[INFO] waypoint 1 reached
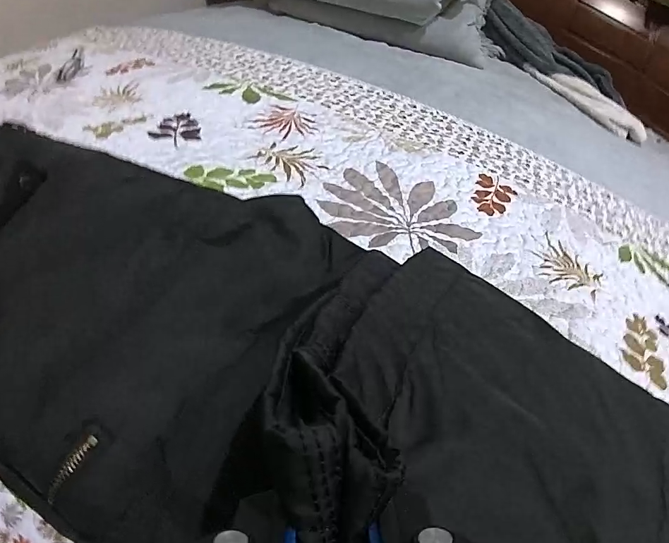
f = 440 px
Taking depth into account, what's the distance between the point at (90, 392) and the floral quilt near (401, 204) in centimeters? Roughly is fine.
Estimated: 35 cm.

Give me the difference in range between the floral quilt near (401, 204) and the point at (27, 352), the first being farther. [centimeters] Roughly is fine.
Estimated 27 cm.

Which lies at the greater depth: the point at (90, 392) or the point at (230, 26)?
The point at (230, 26).

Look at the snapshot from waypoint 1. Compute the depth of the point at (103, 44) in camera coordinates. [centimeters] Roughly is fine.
The camera is 71 cm from the point at (103, 44).

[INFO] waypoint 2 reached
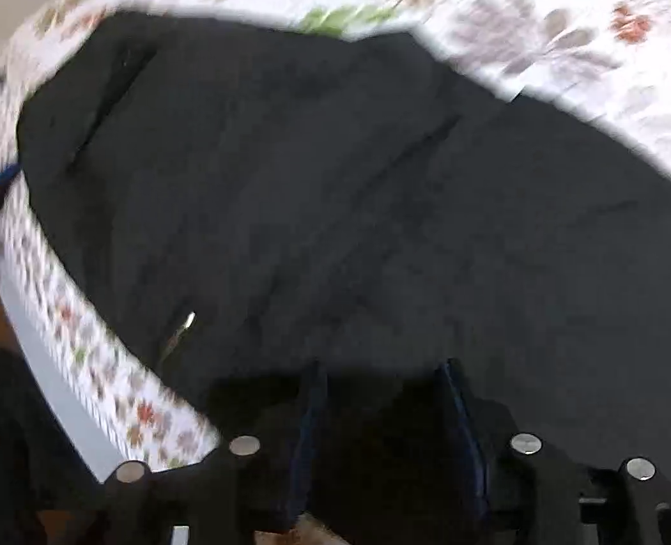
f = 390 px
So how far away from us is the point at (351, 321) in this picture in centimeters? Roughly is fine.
I'd estimate 15 cm.

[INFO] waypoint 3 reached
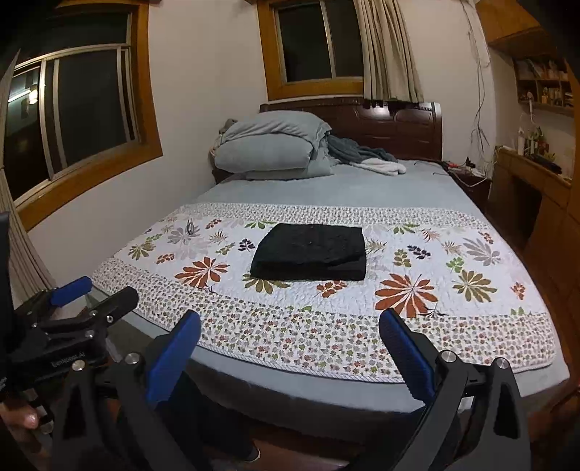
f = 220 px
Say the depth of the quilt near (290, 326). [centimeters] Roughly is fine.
It's 48 cm away.

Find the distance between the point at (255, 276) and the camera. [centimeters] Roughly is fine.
About 64 cm from the camera.

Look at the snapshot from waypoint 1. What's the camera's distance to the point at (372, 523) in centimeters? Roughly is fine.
Its depth is about 8 cm.

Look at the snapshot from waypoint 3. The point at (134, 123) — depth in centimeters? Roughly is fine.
Looks like 126 cm.

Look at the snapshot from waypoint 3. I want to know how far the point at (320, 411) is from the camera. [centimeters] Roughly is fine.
35 cm.

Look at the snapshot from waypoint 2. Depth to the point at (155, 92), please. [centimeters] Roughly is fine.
About 22 cm from the camera.

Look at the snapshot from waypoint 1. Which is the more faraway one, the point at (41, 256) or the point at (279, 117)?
The point at (279, 117) is farther.

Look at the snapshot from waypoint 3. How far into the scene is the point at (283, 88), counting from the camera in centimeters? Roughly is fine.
Somewhere near 192 cm.

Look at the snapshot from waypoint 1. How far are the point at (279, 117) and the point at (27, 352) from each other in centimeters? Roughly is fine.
Roughly 46 cm in a straight line.

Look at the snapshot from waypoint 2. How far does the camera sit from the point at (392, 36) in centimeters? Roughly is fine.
Somewhere near 22 cm.

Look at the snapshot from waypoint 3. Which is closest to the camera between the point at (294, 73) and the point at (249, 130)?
That would be the point at (249, 130).

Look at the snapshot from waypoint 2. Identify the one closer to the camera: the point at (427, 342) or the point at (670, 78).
I'd say the point at (427, 342).

